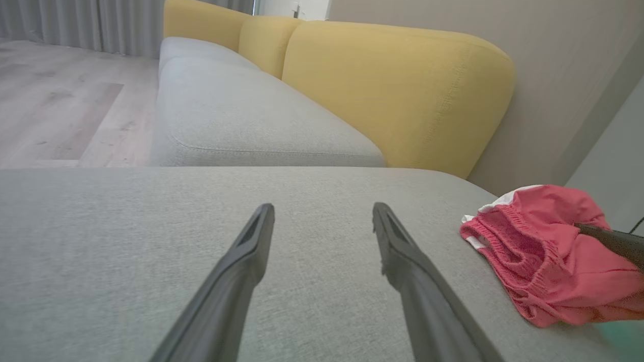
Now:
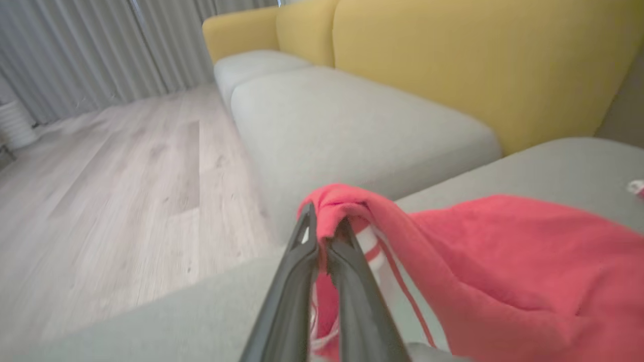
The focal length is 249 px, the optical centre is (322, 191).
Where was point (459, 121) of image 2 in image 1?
[358, 137]
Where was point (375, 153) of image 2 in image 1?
[272, 132]
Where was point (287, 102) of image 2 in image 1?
[214, 78]
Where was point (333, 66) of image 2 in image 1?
[279, 77]
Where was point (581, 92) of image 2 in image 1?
[452, 138]
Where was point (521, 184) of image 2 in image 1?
[376, 174]
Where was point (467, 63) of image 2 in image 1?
[378, 95]
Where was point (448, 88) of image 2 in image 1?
[361, 114]
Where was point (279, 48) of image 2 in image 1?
[237, 50]
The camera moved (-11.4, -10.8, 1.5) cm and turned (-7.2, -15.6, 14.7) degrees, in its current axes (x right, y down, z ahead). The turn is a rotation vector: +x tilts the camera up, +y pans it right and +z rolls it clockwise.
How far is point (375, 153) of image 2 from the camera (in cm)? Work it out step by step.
Same point in image 1: (272, 132)
Lens distortion: small
With the camera's turn undone = (272, 132) rotated by (7.2, 15.6, -14.7) degrees = (322, 106)
Disparity in x = 322 - 375 = -53 px
Pixels from centre = 322 - 322 = 0 px
Depth = (focal length × move right - pixels from centre × move ahead) / disparity = (249 × (-11.4) - 0 × 1.5) / (-53) = (-2838.6 - 0) / (-53) = -2838.6 / (-53) = 53.6 cm
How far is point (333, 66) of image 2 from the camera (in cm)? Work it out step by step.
Same point in image 1: (279, 77)
Lens distortion: small
With the camera's turn undone = (279, 77) rotated by (7.2, 15.6, -14.7) degrees = (313, 47)
Disparity in x = 313 - 333 = -20 px
Pixels from centre = 313 - 322 = -9 px
Depth = (focal length × move right - pixels from centre × move ahead) / disparity = (249 × (-11.4) - (-9) × 1.5) / (-20) = (-2838.6 - (-13.5)) / (-20) = -2825.1 / (-20) = 141.3 cm
